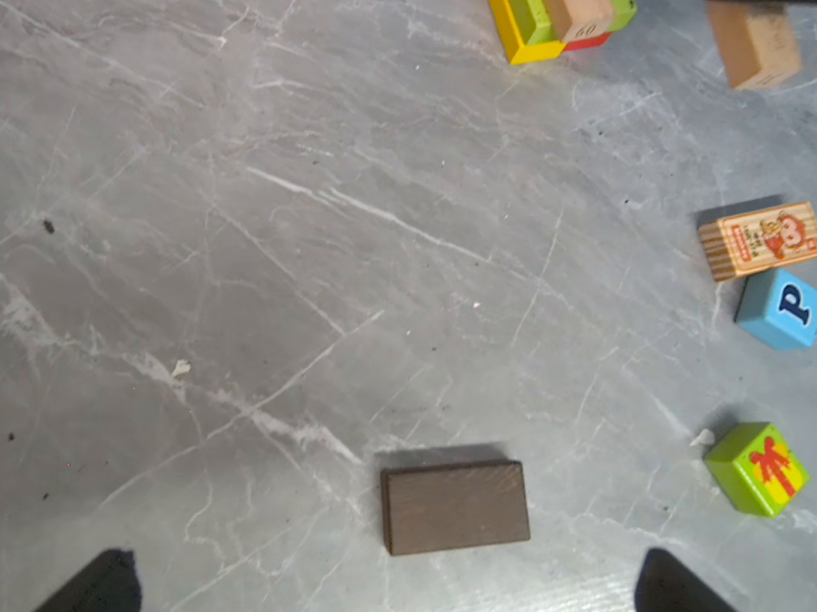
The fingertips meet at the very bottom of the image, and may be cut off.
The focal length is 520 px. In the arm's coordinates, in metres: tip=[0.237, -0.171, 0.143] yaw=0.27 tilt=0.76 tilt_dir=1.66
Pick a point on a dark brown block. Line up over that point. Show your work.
Dark brown block: pixel (454, 506)
Spot straight below the gripper: (329, 502)
Gap right in the image ≈ 0.050 m
Gap up in the image ≈ -0.002 m
Image right, in the arm's axes = (cos(yaw), sin(yaw)) = (cos(0.27), sin(0.27)) = (0.964, 0.267)
Image up, in the arm's axes = (-sin(yaw), cos(yaw)) = (-0.267, 0.964)
Move = gap right · image right + gap up · image up = 0.050 · (0.964, 0.267) + (-0.002) · (-0.267, 0.964) = (0.049, 0.011) m
Goal = tip + move = (0.237, -0.171) + (0.049, 0.011) = (0.286, -0.160) m
Distance to move = √(0.049² + 0.011²) = 0.050 m
Lined up already (within 0.02 m)? 0.050 ≥ 0.02, so no
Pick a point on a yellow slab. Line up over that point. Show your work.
Yellow slab: pixel (521, 52)
Spot straight below the gripper: (329, 502)
Gap right in the image ≈ 0.096 m
Gap up in the image ≈ 0.210 m
Image right, in the arm's axes = (cos(yaw), sin(yaw)) = (cos(0.27), sin(0.27)) = (0.964, 0.267)
Image up, in the arm's axes = (-sin(yaw), cos(yaw)) = (-0.267, 0.964)
Move = gap right · image right + gap up · image up = 0.096 · (0.964, 0.267) + 0.210 · (-0.267, 0.964) = (0.036, 0.228) m
Goal = tip + move = (0.237, -0.171) + (0.036, 0.228) = (0.273, 0.057) m
Distance to move = √(0.036² + 0.228²) = 0.231 m
Lined up already (within 0.02 m)? 0.231 ≥ 0.02, so no
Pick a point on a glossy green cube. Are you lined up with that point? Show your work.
Glossy green cube: pixel (757, 471)
Spot straight below the gripper: (329, 502)
Gap right in the image ≈ 0.190 m
Gap up in the image ≈ 0.010 m
Image right, in the arm's axes = (cos(yaw), sin(yaw)) = (cos(0.27), sin(0.27)) = (0.964, 0.267)
Image up, in the arm's axes = (-sin(yaw), cos(yaw)) = (-0.267, 0.964)
Move = gap right · image right + gap up · image up = 0.190 · (0.964, 0.267) + 0.010 · (-0.267, 0.964) = (0.180, 0.060) m
Goal = tip + move = (0.237, -0.171) + (0.180, 0.060) = (0.417, -0.111) m
Distance to move = √(0.180² + 0.060²) = 0.190 m
Lined up (within 0.02 m)? 0.190 ≥ 0.02, so no
